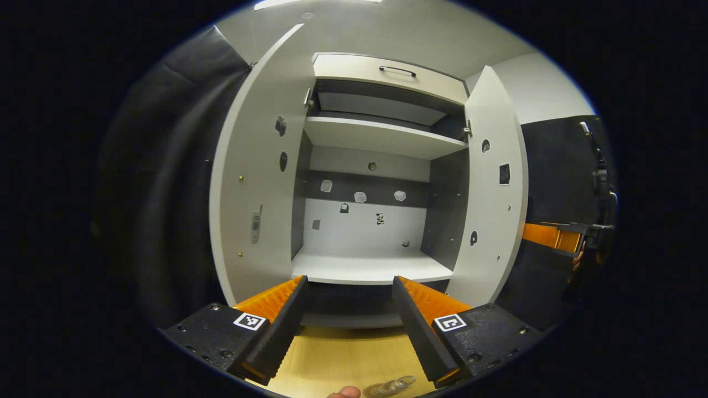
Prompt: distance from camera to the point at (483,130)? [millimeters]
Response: 342 mm

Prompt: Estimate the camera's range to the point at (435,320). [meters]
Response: 0.065 m

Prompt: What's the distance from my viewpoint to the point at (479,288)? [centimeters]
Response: 28.1 cm

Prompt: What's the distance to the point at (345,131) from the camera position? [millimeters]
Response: 463 mm

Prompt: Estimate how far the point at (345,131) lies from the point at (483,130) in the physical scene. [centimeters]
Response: 38.7 cm

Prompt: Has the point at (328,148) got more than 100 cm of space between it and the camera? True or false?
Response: False

